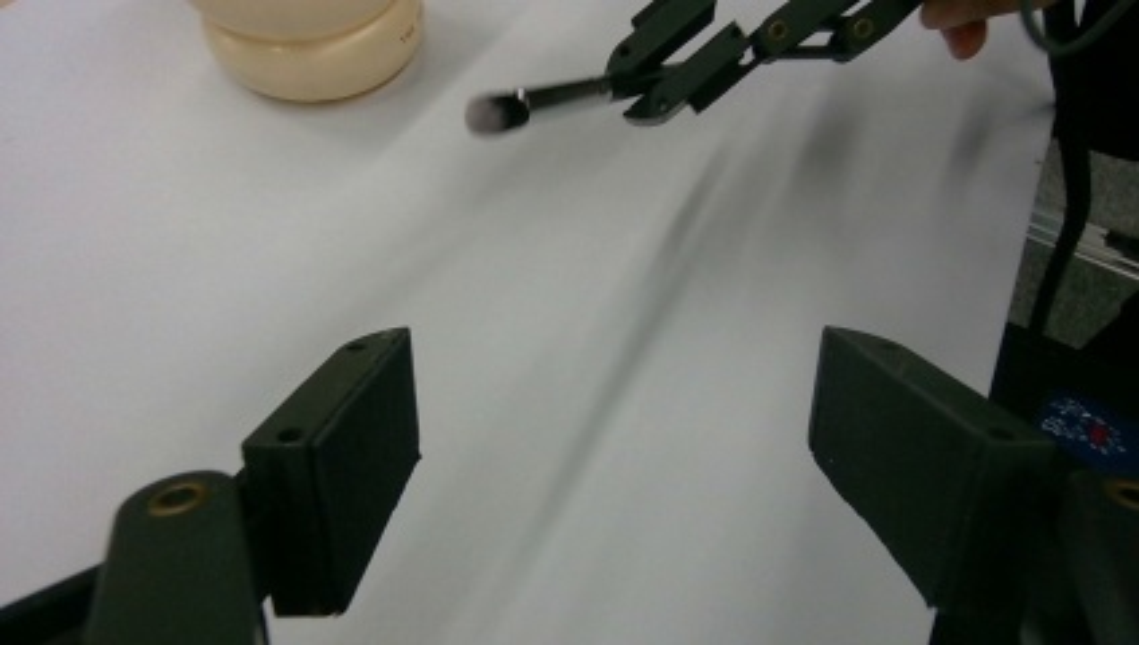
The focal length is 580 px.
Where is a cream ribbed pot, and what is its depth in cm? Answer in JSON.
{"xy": [307, 44], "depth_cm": 24.6}
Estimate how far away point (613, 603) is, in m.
0.178
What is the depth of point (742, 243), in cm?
24.7
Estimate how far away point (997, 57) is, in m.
0.315
